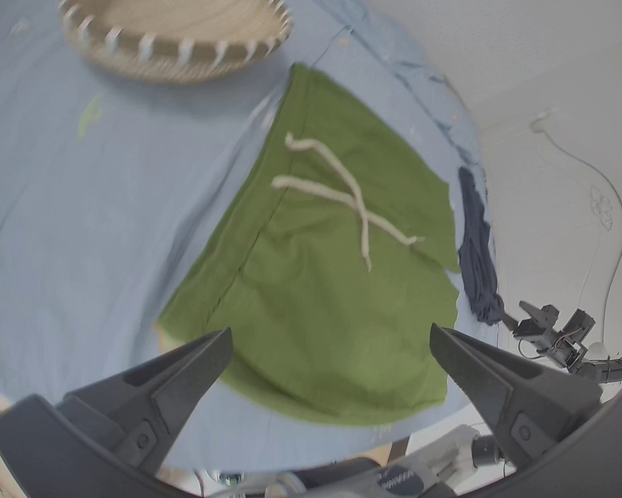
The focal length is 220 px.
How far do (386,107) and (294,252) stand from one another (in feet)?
1.408

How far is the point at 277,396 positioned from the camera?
17.4cm

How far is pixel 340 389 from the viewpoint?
0.709 ft

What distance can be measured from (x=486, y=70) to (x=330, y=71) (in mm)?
1677

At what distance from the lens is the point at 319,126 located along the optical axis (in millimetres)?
239

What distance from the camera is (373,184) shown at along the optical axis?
0.280 metres

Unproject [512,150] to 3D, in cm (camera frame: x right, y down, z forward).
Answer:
(115.2, -54.0, 84.4)

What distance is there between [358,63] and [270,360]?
58.3cm

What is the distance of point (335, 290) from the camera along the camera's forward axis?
0.733 feet

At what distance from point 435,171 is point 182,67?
58.7cm

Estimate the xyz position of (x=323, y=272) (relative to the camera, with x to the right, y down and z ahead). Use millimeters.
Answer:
(13, 24, 219)

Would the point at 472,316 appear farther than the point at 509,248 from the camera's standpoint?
No

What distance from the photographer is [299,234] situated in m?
0.208

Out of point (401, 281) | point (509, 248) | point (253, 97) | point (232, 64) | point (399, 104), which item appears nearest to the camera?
point (232, 64)

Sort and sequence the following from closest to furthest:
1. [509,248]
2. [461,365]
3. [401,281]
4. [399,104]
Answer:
[461,365] → [401,281] → [399,104] → [509,248]

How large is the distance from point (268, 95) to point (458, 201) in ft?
2.047

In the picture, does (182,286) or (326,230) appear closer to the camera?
(182,286)

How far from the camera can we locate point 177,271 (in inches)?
6.42

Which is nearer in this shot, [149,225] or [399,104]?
[149,225]

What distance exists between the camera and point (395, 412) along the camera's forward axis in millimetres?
253

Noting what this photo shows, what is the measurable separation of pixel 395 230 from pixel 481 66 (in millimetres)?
1790

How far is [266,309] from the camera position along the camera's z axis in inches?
7.22

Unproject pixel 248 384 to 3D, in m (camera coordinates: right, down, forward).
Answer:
(-0.053, 0.112, 0.163)
